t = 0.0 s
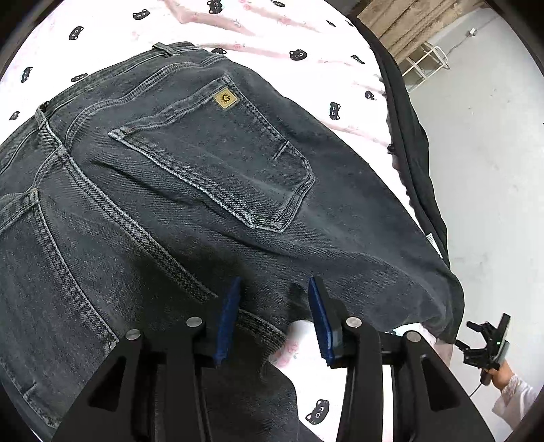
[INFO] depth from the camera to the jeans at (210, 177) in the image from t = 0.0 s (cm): 14
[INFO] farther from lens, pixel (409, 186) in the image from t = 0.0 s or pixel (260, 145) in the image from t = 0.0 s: pixel (409, 186) in the image from t = 0.0 s
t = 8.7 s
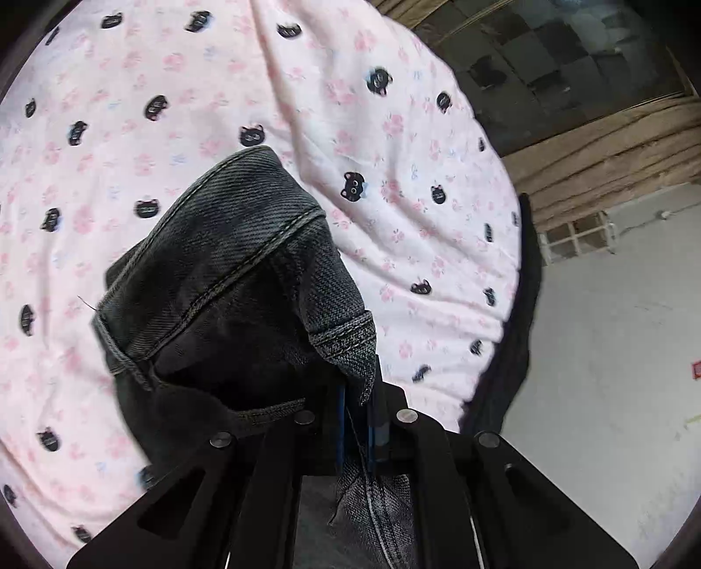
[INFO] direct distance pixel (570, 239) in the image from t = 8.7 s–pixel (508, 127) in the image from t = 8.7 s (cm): 81
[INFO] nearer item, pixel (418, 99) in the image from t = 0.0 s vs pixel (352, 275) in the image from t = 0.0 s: pixel (352, 275) in the image from t = 0.0 s
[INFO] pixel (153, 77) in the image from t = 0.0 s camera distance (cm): 15
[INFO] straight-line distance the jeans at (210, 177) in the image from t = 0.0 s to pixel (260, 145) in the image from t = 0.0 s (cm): 9
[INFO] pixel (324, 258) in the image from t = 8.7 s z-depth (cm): 9
